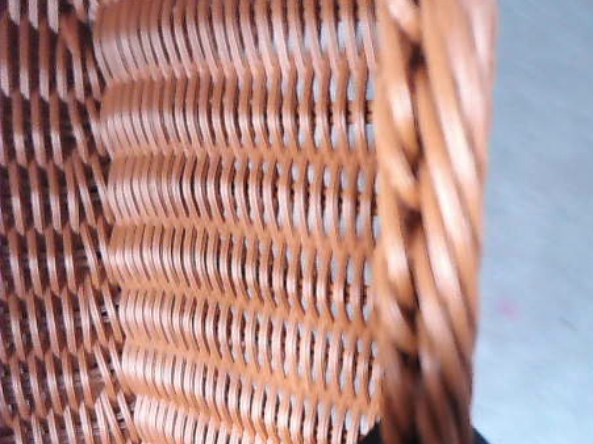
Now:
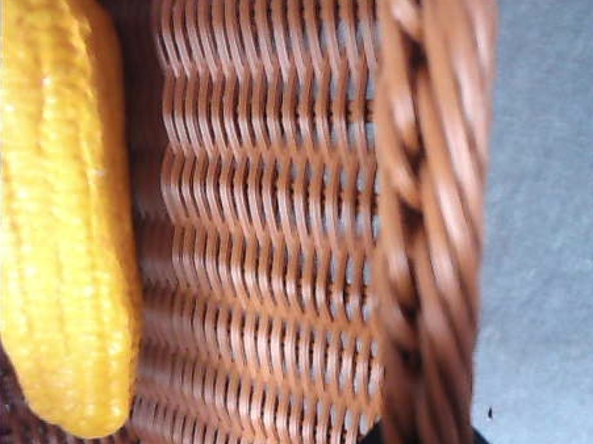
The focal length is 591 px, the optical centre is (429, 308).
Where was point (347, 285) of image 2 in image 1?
moved
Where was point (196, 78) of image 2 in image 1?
moved
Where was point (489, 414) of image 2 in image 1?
out of view
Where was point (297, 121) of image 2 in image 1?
moved
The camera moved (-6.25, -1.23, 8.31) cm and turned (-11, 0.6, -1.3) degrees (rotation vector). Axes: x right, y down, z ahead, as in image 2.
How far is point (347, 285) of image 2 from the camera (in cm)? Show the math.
In image 1: it moved, so can't triangulate
Depth by eye: about 17.5 cm
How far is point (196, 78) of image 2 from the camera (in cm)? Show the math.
In image 1: it moved, so can't triangulate
Depth by eye: about 18.7 cm
